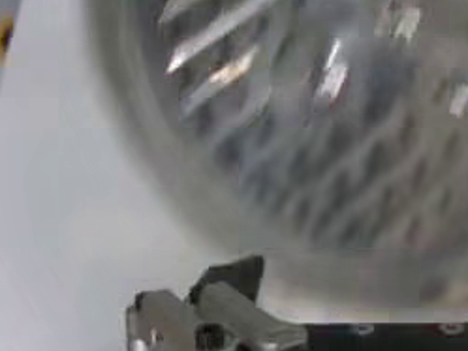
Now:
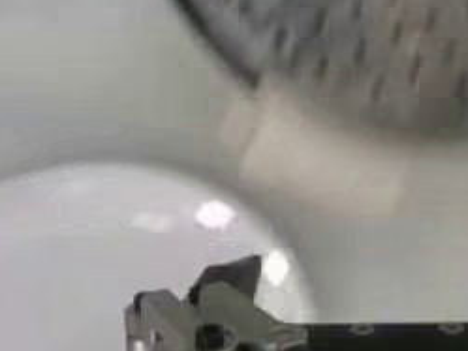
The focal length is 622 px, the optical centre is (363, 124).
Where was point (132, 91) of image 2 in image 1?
[202, 255]
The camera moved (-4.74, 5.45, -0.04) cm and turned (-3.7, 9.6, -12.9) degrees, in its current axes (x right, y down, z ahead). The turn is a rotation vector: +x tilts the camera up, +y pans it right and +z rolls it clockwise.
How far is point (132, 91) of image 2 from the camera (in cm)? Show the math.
Same point in image 1: (202, 255)
Lens distortion: small
With the camera's turn undone = (202, 255) rotated by (3.7, -9.6, 12.9) degrees = (65, 168)
Disparity in y = 168 − 91 = 77 px
Pixels from centre = 168 − 124 = 44 px
Depth = (focal length × move down − pixels from centre × move ahead) ÷ disparity = (622 × 5.45 − 44 × (-0.04)) ÷ 77 = (3389.9 − (-1.76)) ÷ 77 = 3391.66 ÷ 77 = 44.0 cm
